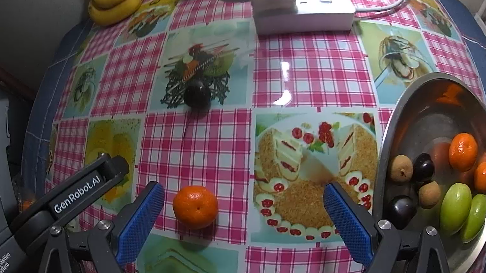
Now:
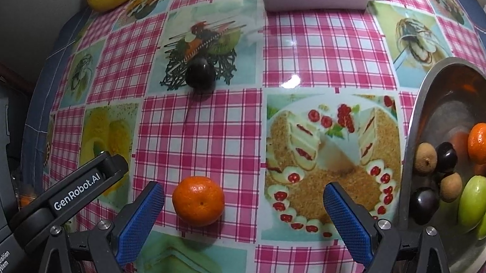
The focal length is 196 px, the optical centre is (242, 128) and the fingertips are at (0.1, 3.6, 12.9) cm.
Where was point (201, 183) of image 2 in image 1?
[197, 191]
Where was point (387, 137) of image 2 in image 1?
[365, 151]
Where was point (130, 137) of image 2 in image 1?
[133, 150]
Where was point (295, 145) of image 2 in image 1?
[280, 159]
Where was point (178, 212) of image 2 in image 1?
[178, 216]
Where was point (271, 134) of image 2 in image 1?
[259, 149]
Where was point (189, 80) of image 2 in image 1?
[187, 100]
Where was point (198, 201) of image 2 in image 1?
[195, 207]
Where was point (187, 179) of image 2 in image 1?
[185, 188]
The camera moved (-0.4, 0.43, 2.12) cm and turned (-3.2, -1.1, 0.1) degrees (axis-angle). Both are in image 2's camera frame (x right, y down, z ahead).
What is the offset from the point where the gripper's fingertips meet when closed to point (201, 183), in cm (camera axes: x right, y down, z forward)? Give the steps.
In image 1: (197, 191)
Lens distortion: small
Corrected for the turn = (197, 191) rotated by (3.2, 1.1, -0.1) degrees = (202, 179)
Shift in y = 179 - 183 = -4 px, too small to triangulate
Estimated depth ≈ 12.2 cm
Right of the camera ≈ -2.7 cm
Down from the camera ≈ 3.6 cm
From the fingertips = (right, down, depth) - fingertips = (-2.7, 3.6, 12.2) - (0.1, 3.6, 12.9) = (-2.8, 0.0, -0.7) cm
Between the fingers? maybe
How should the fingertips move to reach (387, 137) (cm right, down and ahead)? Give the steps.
In image 1: (365, 151)
Lens distortion: too large to triangulate
Estimated depth ≈ 12.2 cm
Right of the camera ≈ 11.4 cm
Down from the camera ≈ 0.7 cm
From the fingertips = (right, down, depth) - fingertips = (11.4, 0.7, 12.2) - (0.1, 3.6, 12.9) = (11.3, -2.9, -0.7) cm
Between the fingers? no
